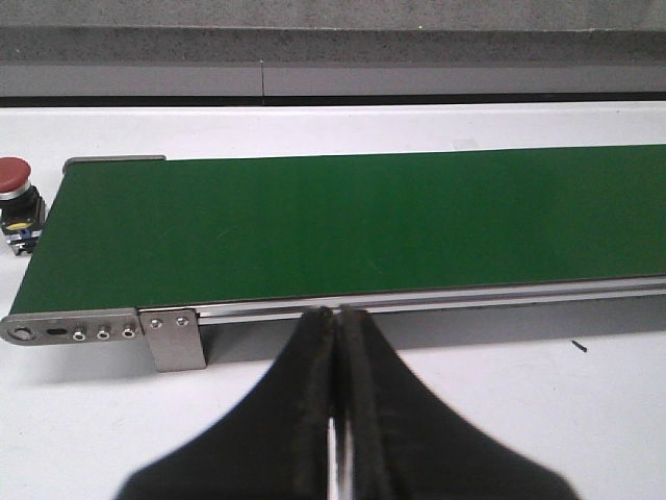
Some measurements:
Between the point at (122, 63) and the point at (232, 417), the more distant from the lens is the point at (122, 63).
Between the point at (122, 134) and the point at (622, 181), the more distant from the lens is the point at (122, 134).
Between the point at (309, 346) and the point at (608, 133), the more distant from the lens is the point at (608, 133).
The point at (102, 323) is at a depth of 30.9 cm.
Measured point to point, the point at (102, 323) and the point at (622, 181) are 41.0 cm apart.
The point at (122, 134) and the point at (122, 63) sit about 8.1 cm from each other.
